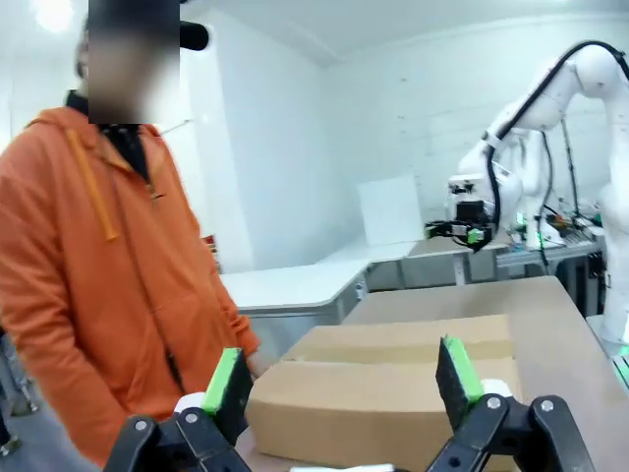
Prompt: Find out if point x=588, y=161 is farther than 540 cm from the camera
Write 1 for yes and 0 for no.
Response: 0

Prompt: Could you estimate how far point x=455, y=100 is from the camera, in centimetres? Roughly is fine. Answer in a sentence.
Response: Point x=455, y=100 appears at a camera distance of 273 cm.

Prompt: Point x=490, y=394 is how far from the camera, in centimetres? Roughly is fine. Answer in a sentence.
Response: The distance between the lens and point x=490, y=394 is 9 cm.

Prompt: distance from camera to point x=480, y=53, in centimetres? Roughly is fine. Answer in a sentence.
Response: The camera is separated from point x=480, y=53 by 253 cm.

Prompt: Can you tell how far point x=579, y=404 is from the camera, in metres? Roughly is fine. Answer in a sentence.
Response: Point x=579, y=404 has a depth from the camera of 0.36 m.

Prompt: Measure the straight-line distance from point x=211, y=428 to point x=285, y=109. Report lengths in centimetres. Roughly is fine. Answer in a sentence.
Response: As the crow flies, point x=211, y=428 to point x=285, y=109 is 259 cm.

